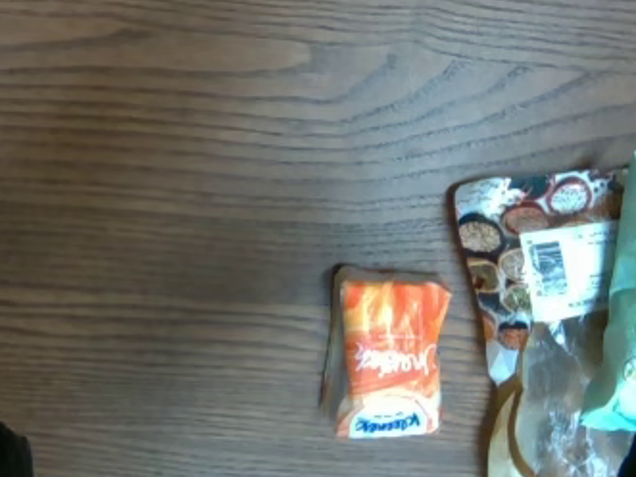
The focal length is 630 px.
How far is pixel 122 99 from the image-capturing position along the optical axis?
0.928ft

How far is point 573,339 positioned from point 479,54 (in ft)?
0.447

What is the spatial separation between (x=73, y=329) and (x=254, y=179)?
11.2 centimetres

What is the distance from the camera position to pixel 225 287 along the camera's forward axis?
29.8 centimetres

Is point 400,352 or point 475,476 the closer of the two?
point 400,352

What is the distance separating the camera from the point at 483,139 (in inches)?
11.65

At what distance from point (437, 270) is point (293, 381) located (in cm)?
8.9

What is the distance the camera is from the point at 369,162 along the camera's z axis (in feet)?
0.964

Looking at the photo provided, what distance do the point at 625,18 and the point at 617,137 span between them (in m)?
0.056

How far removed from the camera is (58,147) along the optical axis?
28.4cm

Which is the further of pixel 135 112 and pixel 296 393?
pixel 296 393

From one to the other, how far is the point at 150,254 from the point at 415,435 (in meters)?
0.159

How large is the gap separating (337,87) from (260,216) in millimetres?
70

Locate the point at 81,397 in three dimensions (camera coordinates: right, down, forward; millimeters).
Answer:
(-114, 77, 302)

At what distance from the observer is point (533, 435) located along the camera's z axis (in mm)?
289

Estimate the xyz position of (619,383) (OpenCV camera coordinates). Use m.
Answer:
(0.121, 0.058, 0.248)

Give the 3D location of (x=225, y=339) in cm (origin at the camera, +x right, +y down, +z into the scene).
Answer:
(-4.5, 4.9, 30.2)

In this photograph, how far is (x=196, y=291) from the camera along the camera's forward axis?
0.977 feet

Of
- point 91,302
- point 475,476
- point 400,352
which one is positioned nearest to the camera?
point 400,352

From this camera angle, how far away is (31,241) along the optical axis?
290 mm

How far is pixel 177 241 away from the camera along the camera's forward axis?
29.4 cm

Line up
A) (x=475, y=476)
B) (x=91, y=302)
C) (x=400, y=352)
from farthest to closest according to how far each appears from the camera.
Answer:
(x=475, y=476) → (x=91, y=302) → (x=400, y=352)
